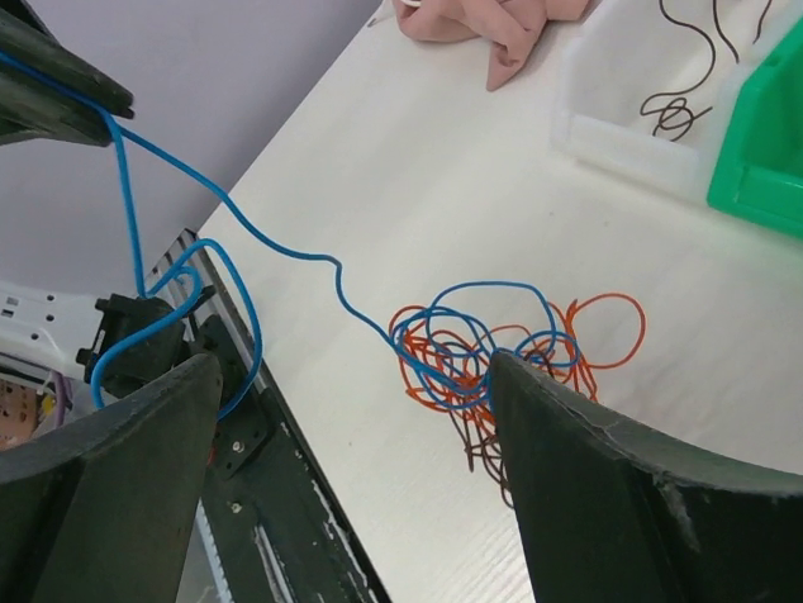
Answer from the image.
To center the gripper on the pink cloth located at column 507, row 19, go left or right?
right
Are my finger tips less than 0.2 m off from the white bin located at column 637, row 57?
No
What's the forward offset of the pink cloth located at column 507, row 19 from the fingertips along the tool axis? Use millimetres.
402
